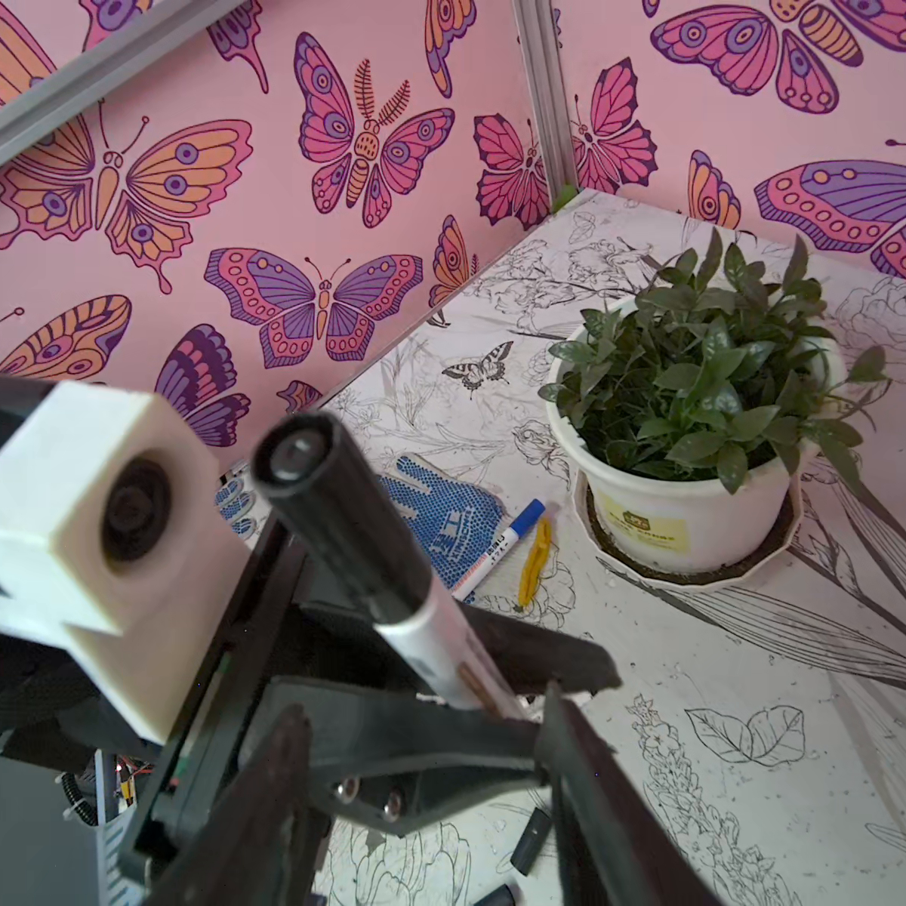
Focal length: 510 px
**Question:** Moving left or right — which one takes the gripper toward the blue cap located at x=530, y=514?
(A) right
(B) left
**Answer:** A

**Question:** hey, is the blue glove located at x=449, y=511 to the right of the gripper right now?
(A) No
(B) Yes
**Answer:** B

